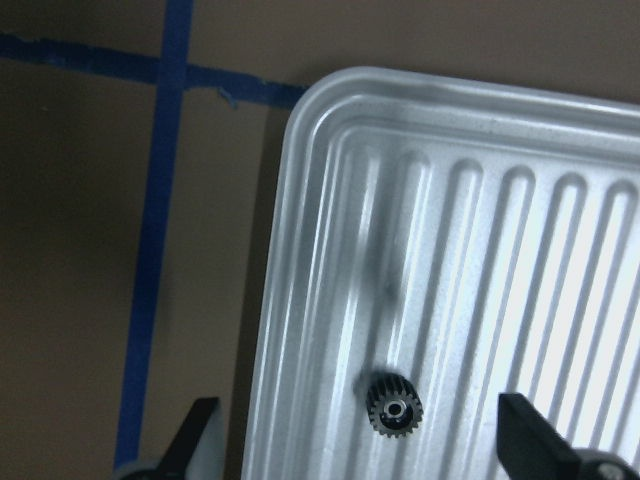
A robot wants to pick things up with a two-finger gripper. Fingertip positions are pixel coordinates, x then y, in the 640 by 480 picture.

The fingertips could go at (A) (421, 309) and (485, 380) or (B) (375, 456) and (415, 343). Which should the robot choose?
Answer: B

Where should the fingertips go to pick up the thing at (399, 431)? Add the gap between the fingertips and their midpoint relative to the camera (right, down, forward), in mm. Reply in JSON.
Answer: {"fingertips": [[339, 413], [445, 388]], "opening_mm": 43, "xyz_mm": [26, 65, 184]}

